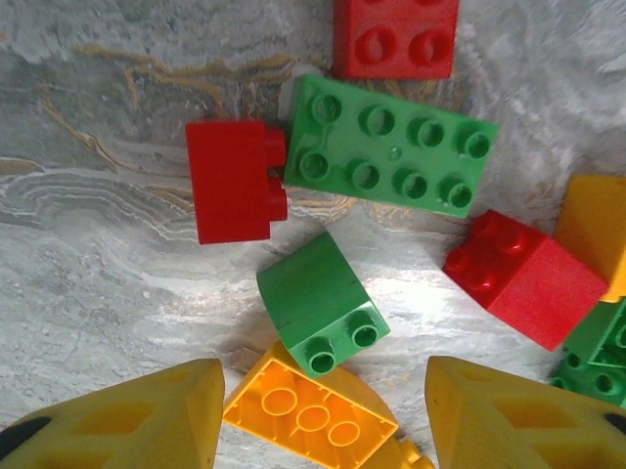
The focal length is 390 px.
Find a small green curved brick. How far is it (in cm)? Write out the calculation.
Location: (318, 303)
Edges: (286, 256), (349, 357)
Size in pixels = √((349 − 286)² + (357 − 256)²) = 119 px
Actual size ≈ 4.1 cm
Depth = focal length × actual size / size in pixels = 390 × 4.1 / 119 = 13.4 cm
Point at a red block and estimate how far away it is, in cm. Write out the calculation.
Location: (233, 180)
Edges: (234, 121), (245, 241)
Size in pixels = √((245 − 234)² + (241 − 121)²) = 121 px
Actual size ≈ 3.1 cm
Depth = focal length × actual size / size in pixels = 390 × 3.1 / 121 = 10.0 cm
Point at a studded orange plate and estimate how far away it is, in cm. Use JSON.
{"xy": [307, 410], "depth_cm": 14.7}
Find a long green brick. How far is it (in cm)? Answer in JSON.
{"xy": [391, 147], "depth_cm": 11.5}
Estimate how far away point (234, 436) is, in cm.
16.7
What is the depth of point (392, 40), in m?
0.10
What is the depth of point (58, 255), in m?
0.13
